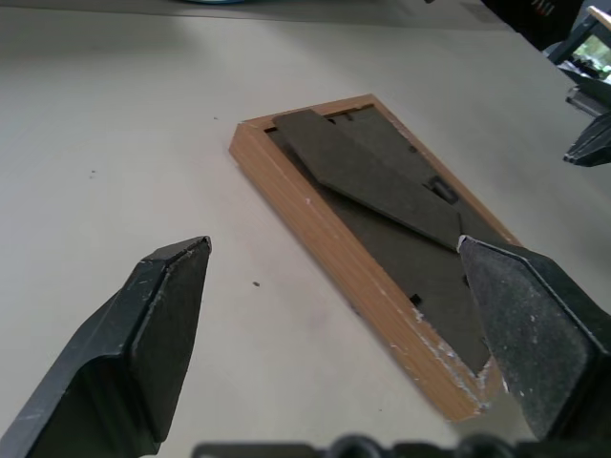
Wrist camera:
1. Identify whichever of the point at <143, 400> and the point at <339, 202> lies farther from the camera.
The point at <339, 202>
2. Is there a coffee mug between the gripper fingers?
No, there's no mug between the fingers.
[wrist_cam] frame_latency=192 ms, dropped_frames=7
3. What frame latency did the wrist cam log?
192 ms
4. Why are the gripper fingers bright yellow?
They aren't, they're black.
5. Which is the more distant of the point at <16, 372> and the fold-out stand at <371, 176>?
The fold-out stand at <371, 176>
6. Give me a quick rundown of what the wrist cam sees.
A picture frame lies face down on a pale surface, with its dark backing and stand showing. Two black gripper fingers come in from the lower left and right. Some dark items are cut off at the upper right.
